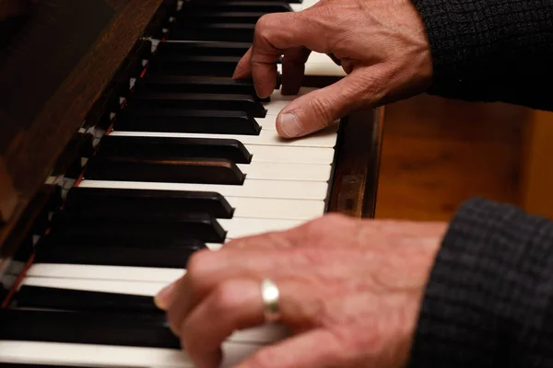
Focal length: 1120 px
Can u tell how long the black key at pixel [135, 230] is
Tell me briefly.
Around 9.0 cm long.

From end to end, how long is the gold ring at pixel [270, 301]? Tell me briefly.
Estimated 1.9 cm.

which is nearer, the gold ring at pixel [270, 301] or the black key at pixel [135, 230]
Tell me briefly.
Closer: the gold ring

